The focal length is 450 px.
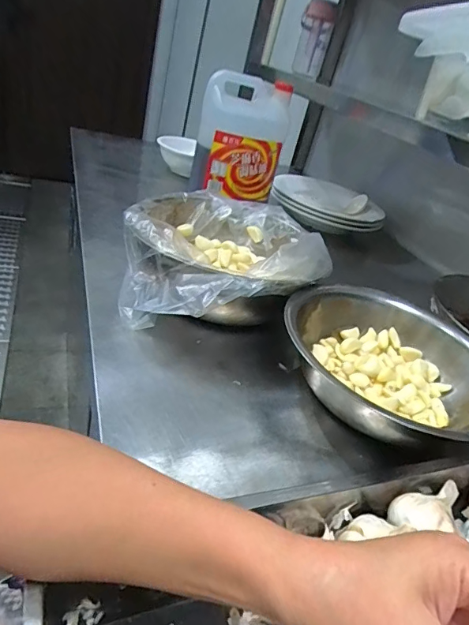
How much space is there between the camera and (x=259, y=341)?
625 mm

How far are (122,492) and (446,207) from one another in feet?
4.23

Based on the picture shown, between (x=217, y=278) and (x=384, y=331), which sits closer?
(x=217, y=278)

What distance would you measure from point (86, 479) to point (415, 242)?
4.243ft

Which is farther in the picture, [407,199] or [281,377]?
[407,199]

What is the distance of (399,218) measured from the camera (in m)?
1.32

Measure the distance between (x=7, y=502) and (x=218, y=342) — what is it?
0.38 meters

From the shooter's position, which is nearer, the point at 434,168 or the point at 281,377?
the point at 281,377

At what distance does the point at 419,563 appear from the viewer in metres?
0.20

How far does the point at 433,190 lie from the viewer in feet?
4.14

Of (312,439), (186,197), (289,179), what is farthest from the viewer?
(289,179)

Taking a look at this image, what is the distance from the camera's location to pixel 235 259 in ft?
2.22

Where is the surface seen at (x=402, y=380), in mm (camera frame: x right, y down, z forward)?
(215, 88, 571)

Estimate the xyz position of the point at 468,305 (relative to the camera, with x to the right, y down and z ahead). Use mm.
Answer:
(407, -13, 774)

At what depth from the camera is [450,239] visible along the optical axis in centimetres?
130.7

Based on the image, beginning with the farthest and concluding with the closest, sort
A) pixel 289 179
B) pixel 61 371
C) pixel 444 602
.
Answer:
1. pixel 61 371
2. pixel 289 179
3. pixel 444 602

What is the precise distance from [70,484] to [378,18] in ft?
5.36

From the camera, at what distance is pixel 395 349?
636mm

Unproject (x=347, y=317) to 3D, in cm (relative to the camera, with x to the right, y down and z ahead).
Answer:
(16.4, 0.7, 64.4)

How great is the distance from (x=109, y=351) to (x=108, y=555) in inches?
13.45

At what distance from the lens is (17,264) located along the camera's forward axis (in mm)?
2364

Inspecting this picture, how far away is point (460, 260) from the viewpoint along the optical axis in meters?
1.32

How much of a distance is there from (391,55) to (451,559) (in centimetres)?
156.1
